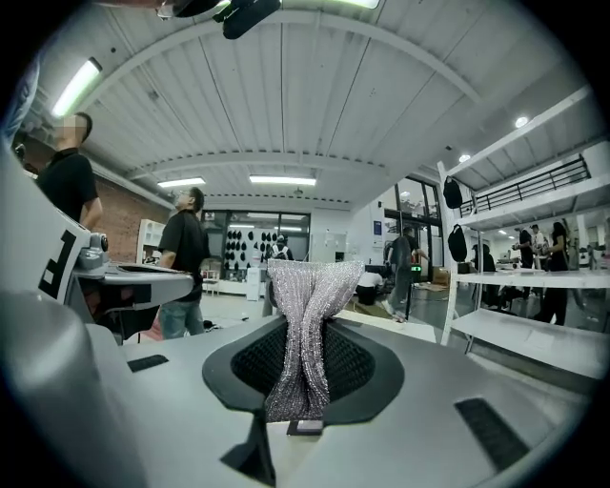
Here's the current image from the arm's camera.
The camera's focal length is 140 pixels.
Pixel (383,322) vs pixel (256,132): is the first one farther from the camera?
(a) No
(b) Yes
(a)
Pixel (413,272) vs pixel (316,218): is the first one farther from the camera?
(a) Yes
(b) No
(b)
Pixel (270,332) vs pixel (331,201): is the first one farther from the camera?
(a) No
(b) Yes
(a)
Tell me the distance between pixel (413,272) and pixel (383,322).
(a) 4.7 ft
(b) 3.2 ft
(b)
